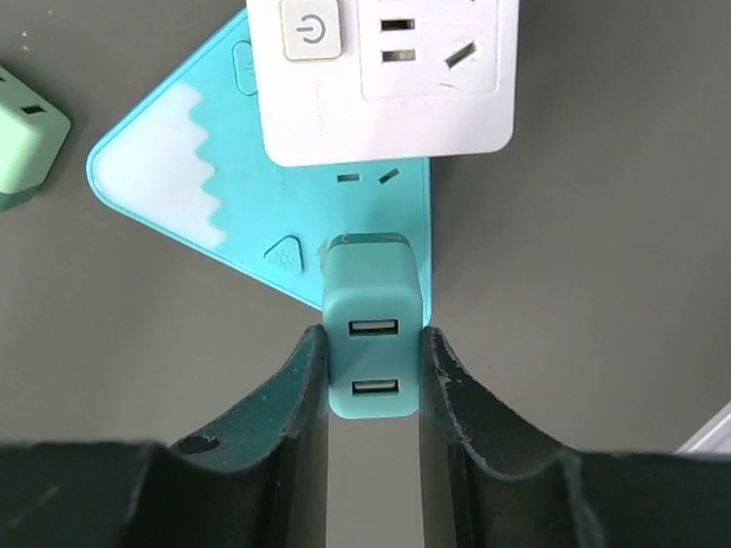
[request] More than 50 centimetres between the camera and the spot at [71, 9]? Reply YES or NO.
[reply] NO
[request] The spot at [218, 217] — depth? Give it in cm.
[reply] The camera is 19.2 centimetres from the spot at [218, 217].
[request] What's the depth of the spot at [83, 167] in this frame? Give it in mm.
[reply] I'd estimate 239 millimetres.
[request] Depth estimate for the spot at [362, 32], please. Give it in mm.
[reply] Looks like 115 millimetres.
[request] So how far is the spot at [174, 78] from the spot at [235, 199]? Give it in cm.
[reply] Around 4.2 centimetres, point to point.
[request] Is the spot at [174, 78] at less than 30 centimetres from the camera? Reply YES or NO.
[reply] YES
